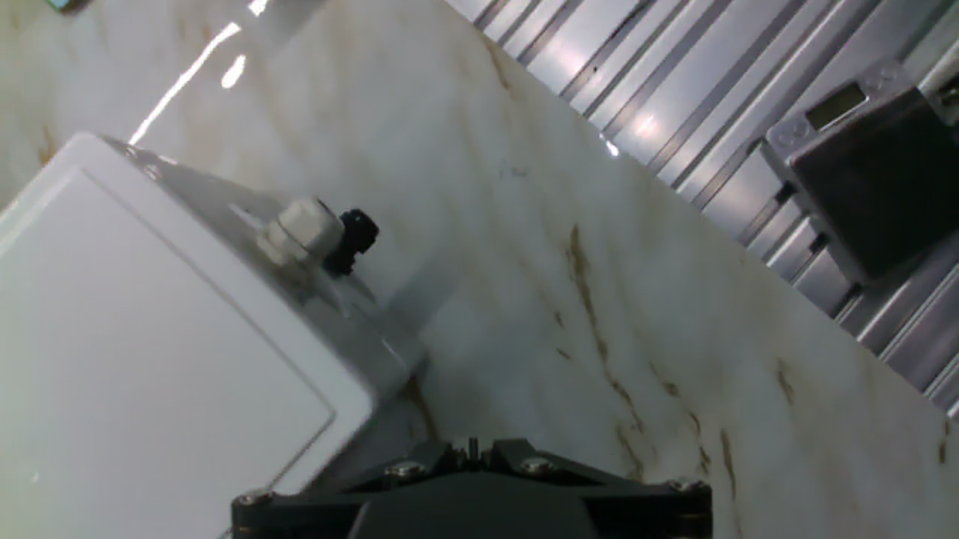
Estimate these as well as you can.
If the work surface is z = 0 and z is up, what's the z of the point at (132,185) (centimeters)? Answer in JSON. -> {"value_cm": 19.7}
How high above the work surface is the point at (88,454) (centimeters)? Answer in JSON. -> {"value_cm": 19.8}
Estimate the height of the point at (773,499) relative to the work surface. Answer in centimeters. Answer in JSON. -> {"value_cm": 0.0}
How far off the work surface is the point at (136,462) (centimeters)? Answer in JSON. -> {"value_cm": 19.8}
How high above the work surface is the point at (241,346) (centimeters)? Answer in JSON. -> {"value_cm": 19.9}
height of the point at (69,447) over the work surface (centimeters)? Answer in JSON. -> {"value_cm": 19.8}
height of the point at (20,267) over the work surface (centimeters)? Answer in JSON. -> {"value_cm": 19.8}
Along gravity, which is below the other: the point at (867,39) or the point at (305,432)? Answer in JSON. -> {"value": "point at (867,39)"}
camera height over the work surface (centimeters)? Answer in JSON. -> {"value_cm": 46.8}
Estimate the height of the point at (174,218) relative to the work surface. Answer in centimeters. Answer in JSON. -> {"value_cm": 19.8}
